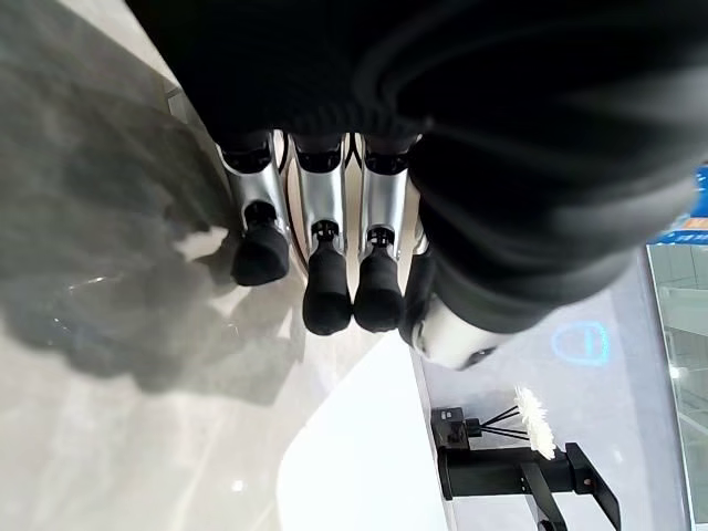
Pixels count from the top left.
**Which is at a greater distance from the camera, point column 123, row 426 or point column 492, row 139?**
point column 123, row 426

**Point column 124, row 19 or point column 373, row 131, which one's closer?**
point column 373, row 131

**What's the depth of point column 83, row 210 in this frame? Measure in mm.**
82 millimetres

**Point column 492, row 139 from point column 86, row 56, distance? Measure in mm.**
107 millimetres

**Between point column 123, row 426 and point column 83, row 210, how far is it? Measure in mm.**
54 millimetres

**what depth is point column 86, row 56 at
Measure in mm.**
87 millimetres

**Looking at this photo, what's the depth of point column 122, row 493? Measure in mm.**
81 millimetres

